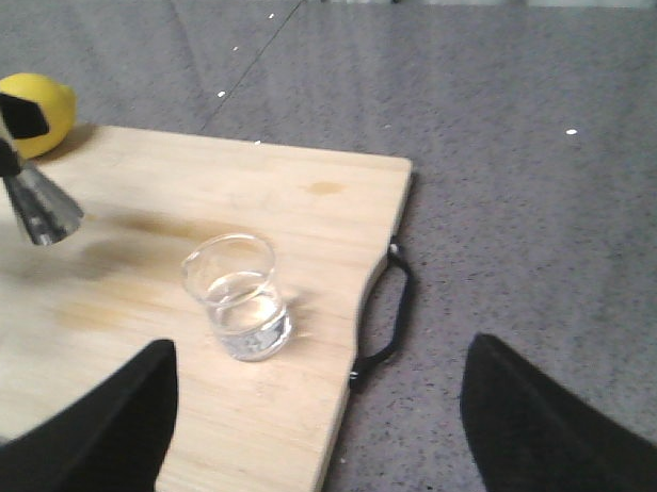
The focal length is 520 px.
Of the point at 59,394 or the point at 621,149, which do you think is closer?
the point at 59,394

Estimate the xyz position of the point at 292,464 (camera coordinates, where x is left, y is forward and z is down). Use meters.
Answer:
(0.017, 0.258, 0.106)

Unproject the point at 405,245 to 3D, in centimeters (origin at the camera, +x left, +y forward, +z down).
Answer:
(-5.5, 37.0, 0.0)

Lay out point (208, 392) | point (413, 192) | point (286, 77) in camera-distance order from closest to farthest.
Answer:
point (208, 392), point (413, 192), point (286, 77)

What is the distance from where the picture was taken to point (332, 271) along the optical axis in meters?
0.34

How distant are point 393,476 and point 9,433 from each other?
205 mm

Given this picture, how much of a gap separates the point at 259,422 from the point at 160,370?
0.609 ft

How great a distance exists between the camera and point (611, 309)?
1.040ft

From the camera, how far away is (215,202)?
0.40 metres

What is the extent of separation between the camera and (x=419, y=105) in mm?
484

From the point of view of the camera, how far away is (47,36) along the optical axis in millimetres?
690

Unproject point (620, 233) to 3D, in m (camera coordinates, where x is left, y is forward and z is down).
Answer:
(-0.197, 0.356, -0.008)

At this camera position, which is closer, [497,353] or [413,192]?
[497,353]

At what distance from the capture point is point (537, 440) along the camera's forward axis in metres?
0.09

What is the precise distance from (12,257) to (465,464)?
334mm

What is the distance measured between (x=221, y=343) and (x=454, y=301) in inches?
5.78

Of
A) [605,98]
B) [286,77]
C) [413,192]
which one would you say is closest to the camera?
[413,192]

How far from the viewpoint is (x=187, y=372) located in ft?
0.99

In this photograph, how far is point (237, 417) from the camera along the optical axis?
27.8cm

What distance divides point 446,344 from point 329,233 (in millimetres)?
108

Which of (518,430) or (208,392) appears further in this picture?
(208,392)

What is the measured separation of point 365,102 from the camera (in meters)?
0.50

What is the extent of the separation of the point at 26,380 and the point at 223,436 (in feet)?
0.42
